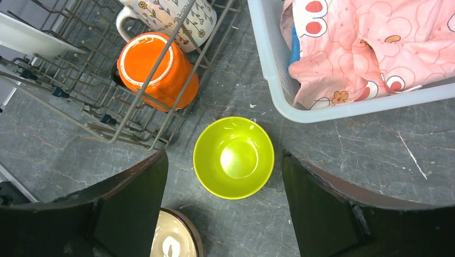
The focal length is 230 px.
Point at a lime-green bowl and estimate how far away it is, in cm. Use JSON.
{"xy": [234, 153], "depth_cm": 36.0}
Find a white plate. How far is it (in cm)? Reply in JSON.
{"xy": [22, 38], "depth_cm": 31.5}
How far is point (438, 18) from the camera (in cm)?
29.2
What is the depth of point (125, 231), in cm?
8.7
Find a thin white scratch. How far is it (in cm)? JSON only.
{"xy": [410, 152], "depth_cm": 31.2}
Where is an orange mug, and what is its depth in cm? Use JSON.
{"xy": [138, 58], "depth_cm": 28.8}
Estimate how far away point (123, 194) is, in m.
0.086
